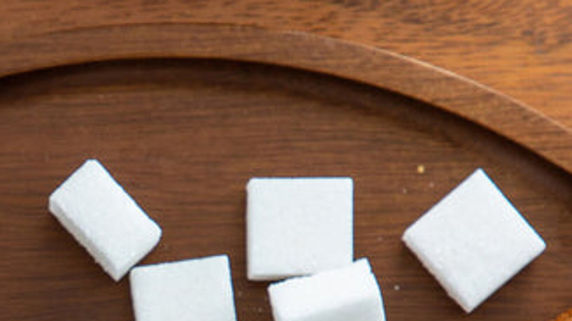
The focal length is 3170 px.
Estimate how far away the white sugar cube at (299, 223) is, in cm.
59.3
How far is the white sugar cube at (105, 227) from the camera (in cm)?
59.1
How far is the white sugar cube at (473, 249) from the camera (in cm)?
59.2
